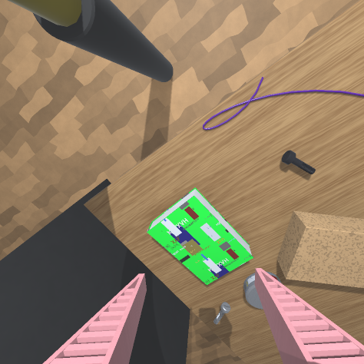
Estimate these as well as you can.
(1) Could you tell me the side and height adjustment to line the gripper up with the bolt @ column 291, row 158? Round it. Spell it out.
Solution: Right sixteen centimetres, then up two centimetres.
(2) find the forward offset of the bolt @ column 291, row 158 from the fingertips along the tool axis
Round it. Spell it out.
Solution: Twenty-four centimetres.
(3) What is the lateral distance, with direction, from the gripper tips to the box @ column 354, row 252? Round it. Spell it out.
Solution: Right twenty-eight centimetres.
